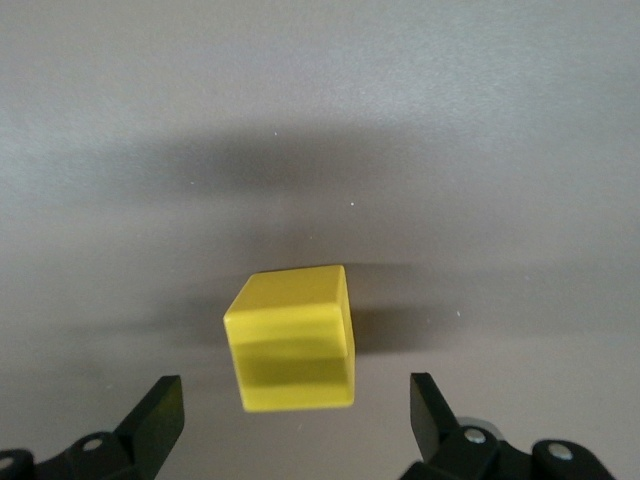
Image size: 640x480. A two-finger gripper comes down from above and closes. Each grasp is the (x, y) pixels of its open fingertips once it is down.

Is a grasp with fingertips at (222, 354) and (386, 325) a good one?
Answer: Yes

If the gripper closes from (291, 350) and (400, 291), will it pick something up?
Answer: No

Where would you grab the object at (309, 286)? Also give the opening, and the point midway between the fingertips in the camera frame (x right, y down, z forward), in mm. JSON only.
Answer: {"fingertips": [[219, 329], [383, 330]], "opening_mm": 81, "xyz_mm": [-11, 43, 190]}

